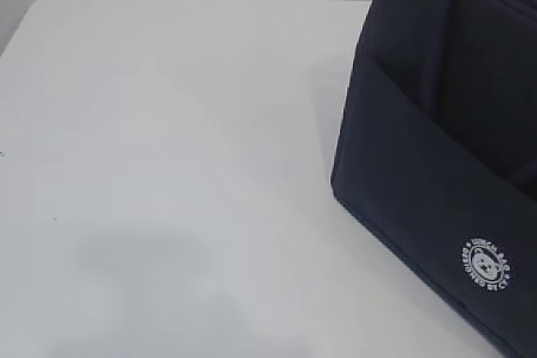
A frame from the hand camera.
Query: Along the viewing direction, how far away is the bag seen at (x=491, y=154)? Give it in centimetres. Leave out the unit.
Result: 22.7
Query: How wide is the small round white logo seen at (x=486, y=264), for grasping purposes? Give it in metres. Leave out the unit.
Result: 0.024
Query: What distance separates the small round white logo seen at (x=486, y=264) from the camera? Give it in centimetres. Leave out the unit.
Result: 24.7
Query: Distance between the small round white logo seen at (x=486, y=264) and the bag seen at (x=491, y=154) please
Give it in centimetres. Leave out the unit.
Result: 4.7
